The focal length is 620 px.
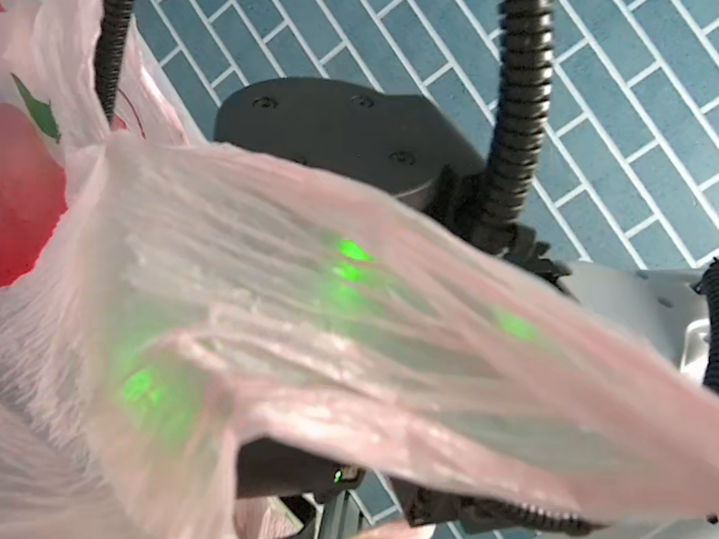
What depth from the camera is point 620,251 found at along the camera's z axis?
725 millimetres

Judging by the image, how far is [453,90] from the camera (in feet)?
2.352

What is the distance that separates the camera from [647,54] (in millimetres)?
696

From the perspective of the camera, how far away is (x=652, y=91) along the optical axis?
0.701 m

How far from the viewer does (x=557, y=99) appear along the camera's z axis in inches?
27.90

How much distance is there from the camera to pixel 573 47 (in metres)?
0.700
